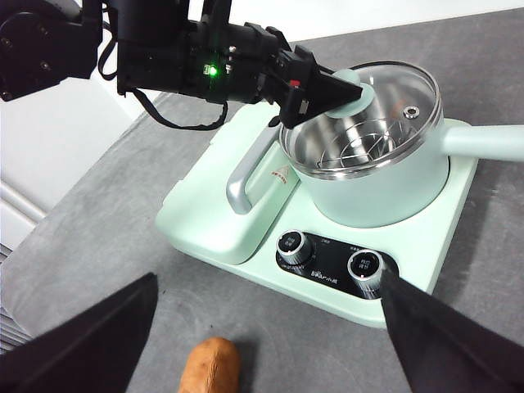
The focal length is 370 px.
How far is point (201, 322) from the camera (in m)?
0.469
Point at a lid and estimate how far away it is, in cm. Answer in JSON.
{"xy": [326, 145], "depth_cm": 37.9}
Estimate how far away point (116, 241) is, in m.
0.664
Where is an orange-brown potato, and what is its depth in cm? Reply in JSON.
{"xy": [211, 370], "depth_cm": 36.7}
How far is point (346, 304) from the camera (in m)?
0.342
